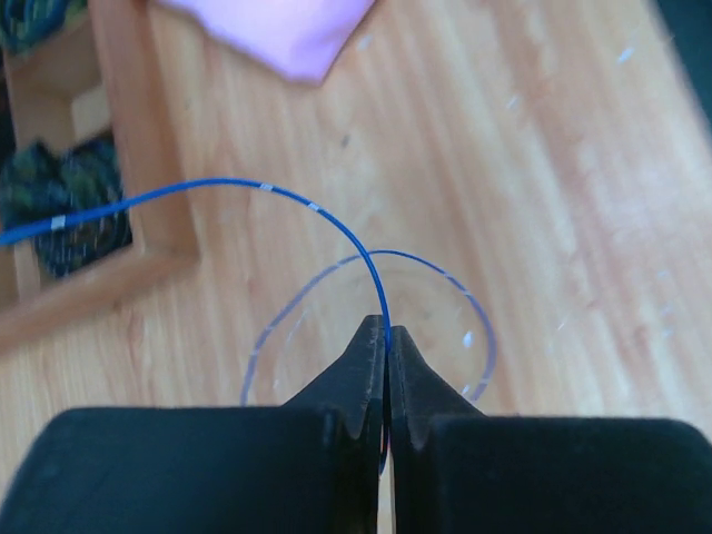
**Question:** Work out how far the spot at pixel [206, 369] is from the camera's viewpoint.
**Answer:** 316 mm.

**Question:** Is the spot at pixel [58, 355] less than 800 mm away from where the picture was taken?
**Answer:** Yes.

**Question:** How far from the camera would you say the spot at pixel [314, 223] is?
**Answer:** 295 mm.

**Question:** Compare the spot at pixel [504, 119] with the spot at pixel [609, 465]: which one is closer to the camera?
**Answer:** The spot at pixel [609, 465].

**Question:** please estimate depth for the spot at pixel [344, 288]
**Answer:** 282 mm.

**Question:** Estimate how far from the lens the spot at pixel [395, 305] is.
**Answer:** 268 mm.

